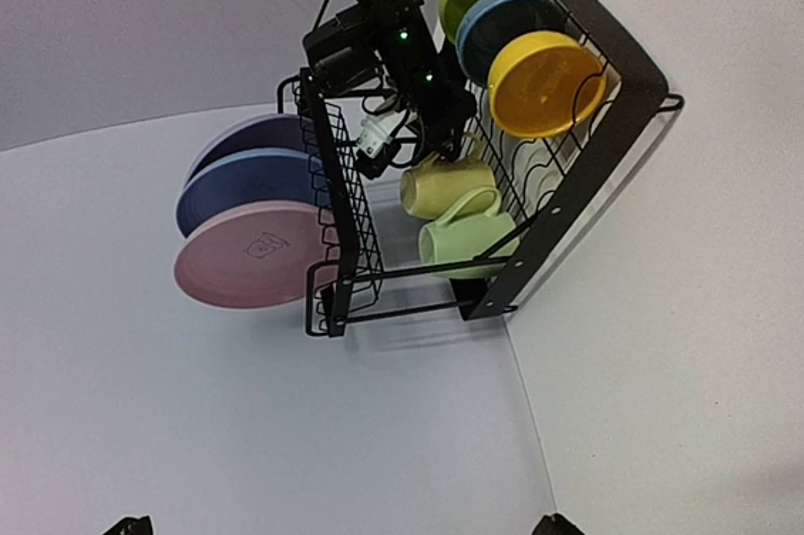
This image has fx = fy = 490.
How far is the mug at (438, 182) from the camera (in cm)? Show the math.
True size ≈ 11.2 cm
Endpoints: (401, 198), (483, 163)
Apparent size = √((483 - 401)² + (198 - 163)²) = 89 px
Distance = focal length × true size / apparent size = 490 × 11.2 / 89 = 61.7 cm
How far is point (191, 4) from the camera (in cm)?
62.6
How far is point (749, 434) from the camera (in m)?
0.263
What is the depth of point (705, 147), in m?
0.278
